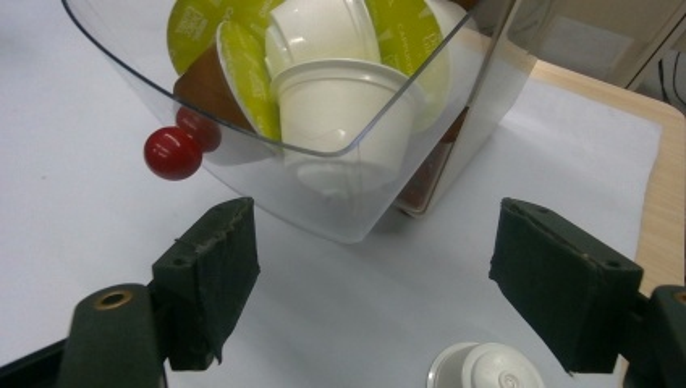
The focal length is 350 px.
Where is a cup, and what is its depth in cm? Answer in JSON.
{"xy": [334, 92], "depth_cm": 10.7}
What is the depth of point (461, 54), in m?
0.119
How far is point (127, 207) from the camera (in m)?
0.229
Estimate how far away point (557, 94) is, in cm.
35.0
